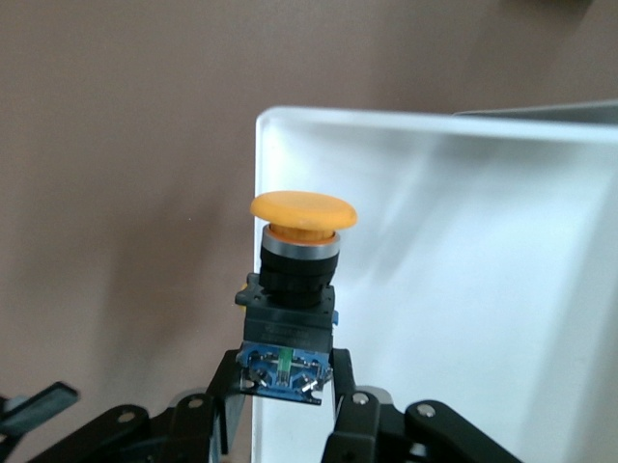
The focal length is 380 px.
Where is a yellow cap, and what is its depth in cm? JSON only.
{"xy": [301, 216], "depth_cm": 13.0}
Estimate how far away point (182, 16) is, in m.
0.354
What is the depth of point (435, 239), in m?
0.205
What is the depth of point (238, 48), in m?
0.363
